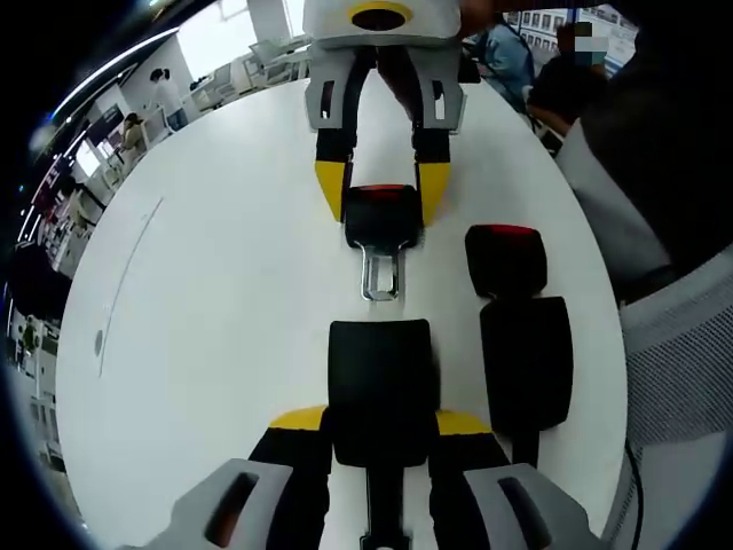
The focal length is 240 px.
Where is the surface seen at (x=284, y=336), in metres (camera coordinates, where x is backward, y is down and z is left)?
(-0.153, 0.030, 0.062)

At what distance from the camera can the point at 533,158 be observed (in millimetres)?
212

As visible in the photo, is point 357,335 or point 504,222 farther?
point 504,222

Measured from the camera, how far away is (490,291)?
0.140 meters

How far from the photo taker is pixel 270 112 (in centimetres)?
31.7

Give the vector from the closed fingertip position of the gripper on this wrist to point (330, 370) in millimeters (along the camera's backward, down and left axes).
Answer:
(2, -20, 27)

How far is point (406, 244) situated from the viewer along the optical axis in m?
0.166

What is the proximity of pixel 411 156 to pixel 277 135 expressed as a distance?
0.198m

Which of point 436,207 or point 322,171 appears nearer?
point 322,171

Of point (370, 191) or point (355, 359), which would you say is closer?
point (355, 359)

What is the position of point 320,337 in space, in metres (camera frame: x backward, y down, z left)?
(-0.151, 0.029, 0.037)

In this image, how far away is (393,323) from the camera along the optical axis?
0.120 m

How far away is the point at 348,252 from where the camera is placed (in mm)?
174

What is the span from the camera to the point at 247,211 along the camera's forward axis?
0.206m

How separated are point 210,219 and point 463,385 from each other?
0.922ft

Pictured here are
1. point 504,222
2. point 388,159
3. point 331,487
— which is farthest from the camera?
point 388,159

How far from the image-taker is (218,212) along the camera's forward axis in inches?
8.35

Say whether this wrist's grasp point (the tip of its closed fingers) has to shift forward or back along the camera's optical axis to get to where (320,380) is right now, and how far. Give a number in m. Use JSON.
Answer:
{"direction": "forward", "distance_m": 0.024}

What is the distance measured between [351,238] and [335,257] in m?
0.019

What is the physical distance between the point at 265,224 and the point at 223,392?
0.476 feet

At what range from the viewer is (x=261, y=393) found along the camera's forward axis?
5.43 inches

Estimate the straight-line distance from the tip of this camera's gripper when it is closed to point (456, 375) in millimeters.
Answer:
49

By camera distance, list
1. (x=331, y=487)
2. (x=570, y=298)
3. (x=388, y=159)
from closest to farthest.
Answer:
(x=331, y=487) < (x=570, y=298) < (x=388, y=159)

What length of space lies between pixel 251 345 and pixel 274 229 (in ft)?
0.326

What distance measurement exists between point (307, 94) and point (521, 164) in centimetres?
22.5

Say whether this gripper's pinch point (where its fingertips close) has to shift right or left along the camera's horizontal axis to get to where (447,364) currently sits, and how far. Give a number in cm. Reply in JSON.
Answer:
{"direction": "right", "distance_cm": 3.9}

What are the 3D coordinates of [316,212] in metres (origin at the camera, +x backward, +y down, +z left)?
(-0.193, -0.067, 0.052)
